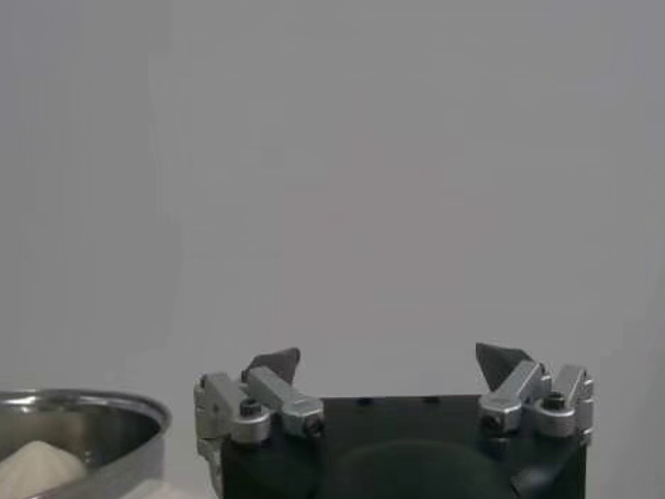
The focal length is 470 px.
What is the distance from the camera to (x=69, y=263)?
0.645 meters

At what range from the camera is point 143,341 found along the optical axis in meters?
0.619

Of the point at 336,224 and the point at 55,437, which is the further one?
the point at 336,224

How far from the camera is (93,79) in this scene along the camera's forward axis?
0.635m

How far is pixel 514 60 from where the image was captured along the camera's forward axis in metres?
0.501

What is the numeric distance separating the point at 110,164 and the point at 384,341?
1.369 feet

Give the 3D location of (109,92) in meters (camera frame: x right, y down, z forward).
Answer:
(-0.285, -0.202, 0.629)

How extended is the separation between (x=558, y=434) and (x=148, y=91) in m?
0.618

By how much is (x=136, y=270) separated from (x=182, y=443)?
227 mm

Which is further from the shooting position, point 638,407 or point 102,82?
point 102,82

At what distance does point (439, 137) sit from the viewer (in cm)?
51.9

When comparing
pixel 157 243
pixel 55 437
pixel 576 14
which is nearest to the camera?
pixel 55 437

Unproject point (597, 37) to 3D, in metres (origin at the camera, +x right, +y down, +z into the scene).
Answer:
(0.290, -0.232, 0.482)

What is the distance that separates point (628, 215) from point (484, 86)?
21.1cm

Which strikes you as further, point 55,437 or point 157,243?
point 157,243

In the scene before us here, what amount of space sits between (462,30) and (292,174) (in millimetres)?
254

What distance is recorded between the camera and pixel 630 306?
47.2cm

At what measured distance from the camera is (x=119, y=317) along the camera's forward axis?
2.059 feet

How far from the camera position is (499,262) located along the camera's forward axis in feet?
1.652

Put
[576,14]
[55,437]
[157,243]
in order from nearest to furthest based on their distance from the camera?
1. [55,437]
2. [576,14]
3. [157,243]

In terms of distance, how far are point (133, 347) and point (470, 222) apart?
45.3 cm

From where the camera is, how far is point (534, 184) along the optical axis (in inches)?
19.50

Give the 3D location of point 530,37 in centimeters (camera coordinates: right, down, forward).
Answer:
(22.0, -23.5, 49.7)
